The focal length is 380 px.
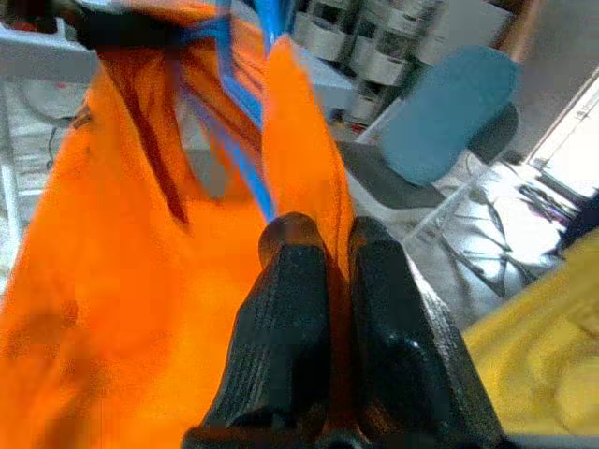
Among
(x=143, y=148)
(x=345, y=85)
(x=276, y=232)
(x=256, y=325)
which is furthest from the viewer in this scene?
(x=345, y=85)

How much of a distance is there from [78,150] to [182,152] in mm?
89

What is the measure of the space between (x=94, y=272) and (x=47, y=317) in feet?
0.20

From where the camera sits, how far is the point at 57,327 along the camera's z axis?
1.055ft

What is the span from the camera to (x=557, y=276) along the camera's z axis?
0.87m

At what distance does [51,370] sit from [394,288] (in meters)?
0.34

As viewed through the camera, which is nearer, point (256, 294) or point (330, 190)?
point (256, 294)

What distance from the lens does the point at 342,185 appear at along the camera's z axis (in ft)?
0.29

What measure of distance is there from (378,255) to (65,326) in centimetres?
33.8

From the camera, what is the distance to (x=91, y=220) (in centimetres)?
30.9

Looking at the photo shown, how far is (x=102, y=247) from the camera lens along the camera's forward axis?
308 mm

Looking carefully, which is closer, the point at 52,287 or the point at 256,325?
the point at 256,325

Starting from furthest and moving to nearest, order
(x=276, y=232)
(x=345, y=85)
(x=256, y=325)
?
(x=345, y=85) > (x=276, y=232) > (x=256, y=325)

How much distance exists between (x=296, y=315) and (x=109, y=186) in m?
0.29

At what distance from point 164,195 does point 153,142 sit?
46mm

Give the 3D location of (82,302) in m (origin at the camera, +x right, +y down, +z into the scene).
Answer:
(-0.180, 0.068, 0.316)

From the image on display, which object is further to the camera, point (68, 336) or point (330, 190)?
point (68, 336)

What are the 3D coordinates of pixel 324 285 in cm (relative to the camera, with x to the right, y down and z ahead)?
(0.5, 1.1, 6.7)

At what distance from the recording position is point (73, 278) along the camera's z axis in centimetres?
31.9

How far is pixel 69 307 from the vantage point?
321 millimetres

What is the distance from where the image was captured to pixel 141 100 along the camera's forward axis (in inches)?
11.86

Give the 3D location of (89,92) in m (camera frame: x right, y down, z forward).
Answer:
(-0.166, -0.103, 0.301)

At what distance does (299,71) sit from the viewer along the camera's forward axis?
0.319 ft
